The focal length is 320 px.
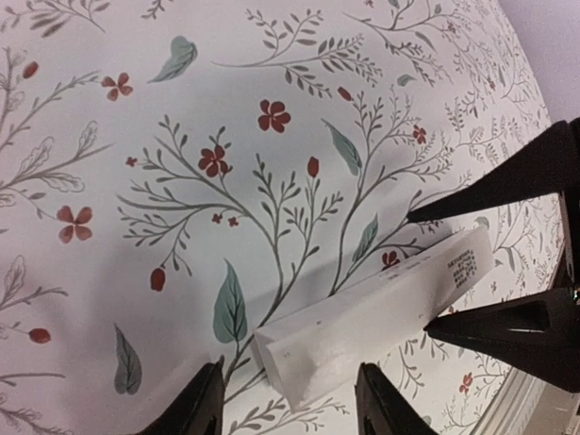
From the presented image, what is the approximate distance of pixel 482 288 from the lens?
0.21m

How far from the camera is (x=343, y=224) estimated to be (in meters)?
0.15

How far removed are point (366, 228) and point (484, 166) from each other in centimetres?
15.4

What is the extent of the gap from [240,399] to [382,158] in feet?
0.46

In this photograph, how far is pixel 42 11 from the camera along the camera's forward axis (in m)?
0.09

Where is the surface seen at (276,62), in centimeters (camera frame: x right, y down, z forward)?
(-0.6, -7.5, 14.3)

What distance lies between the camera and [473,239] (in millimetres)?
164

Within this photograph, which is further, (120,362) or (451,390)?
(451,390)

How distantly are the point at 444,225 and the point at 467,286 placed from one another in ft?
0.16

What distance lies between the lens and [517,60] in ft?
1.18

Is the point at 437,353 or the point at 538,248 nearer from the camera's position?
the point at 437,353

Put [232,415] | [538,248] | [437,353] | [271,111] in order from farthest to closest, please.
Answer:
[538,248]
[437,353]
[271,111]
[232,415]

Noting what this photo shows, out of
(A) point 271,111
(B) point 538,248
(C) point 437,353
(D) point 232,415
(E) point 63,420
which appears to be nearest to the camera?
(E) point 63,420

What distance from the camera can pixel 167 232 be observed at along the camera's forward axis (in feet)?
0.36

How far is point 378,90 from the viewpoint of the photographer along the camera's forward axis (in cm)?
17.7

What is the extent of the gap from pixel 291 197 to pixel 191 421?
0.10 meters

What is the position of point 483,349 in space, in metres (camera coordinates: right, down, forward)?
(0.080, 0.055, 0.109)

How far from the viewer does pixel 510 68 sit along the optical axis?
0.33 m

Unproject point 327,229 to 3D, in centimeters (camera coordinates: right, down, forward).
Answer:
(1.7, 0.6, 14.6)

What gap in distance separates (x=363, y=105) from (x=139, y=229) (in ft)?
0.43

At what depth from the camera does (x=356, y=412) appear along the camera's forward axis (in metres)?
0.14

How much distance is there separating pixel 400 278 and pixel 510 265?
19.1cm
